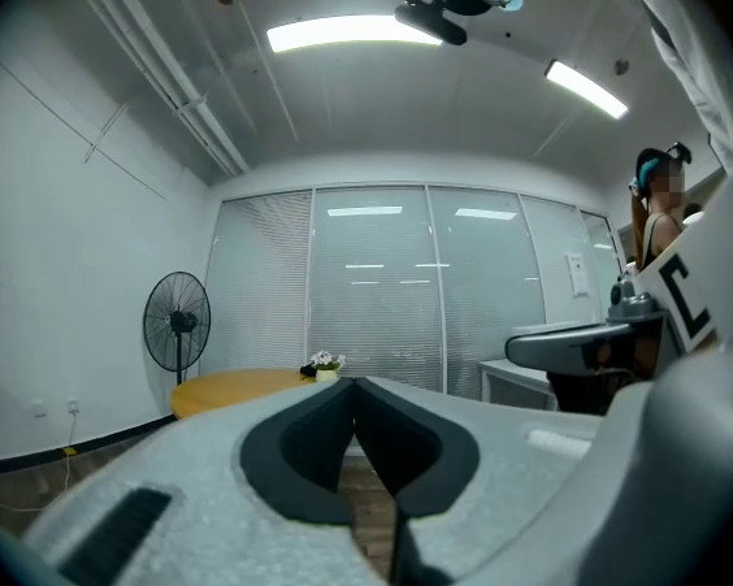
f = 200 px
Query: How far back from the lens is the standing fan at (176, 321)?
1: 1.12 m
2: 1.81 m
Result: 1
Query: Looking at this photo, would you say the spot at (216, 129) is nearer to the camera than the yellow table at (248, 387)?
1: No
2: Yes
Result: 1
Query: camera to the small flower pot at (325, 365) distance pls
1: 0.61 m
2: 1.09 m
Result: 2
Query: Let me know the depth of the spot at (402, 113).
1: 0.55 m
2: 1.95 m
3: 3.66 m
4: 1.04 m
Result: 2
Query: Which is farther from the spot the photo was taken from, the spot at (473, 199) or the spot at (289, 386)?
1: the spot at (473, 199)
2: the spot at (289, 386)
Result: 1
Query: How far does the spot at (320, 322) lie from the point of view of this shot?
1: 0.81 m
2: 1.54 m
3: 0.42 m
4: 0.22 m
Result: 2
